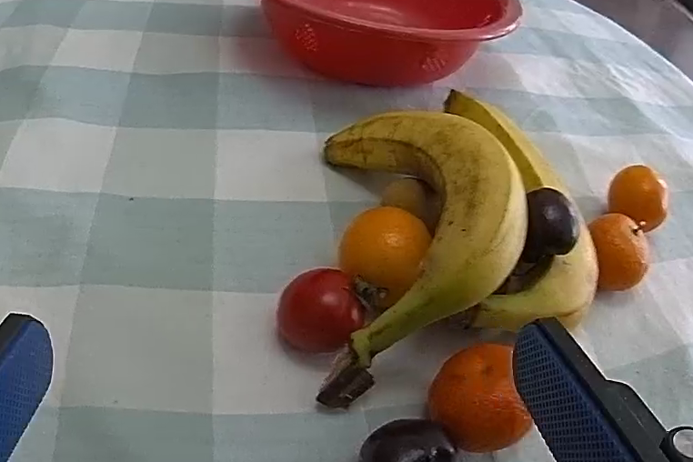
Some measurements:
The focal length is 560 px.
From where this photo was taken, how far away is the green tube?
Not in the image

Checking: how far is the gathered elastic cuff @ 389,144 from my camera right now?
Not in frame

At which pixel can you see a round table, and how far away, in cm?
81,162, 27.3 cm

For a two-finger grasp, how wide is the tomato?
Approx. 3.2 cm

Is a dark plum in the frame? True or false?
True

